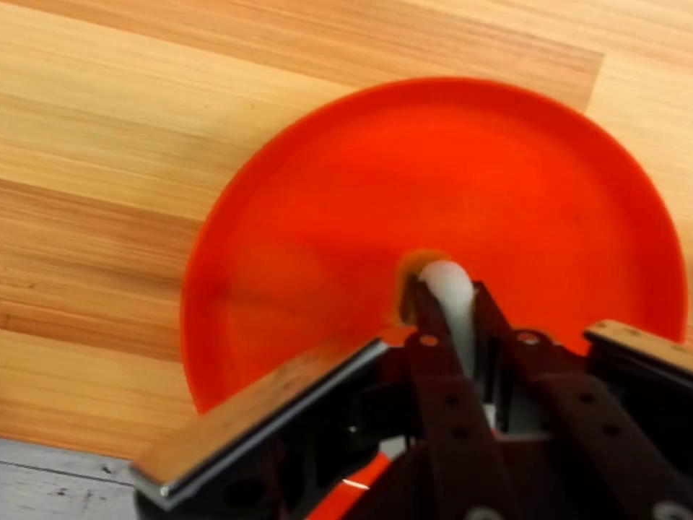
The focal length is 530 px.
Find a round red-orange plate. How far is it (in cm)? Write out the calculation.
Pixel: (449, 165)
Endpoints: (189, 263), (656, 193)
Span in pixels = √((656 - 189)² + (263 - 193)²) = 472 px
True span ≈ 16.6 cm
Distance from the camera = focal length × true span / span in pixels = 530 × 16.6 / 472 = 18.6 cm
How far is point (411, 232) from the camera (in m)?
0.203
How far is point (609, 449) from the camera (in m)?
0.084
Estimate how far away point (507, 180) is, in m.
0.197
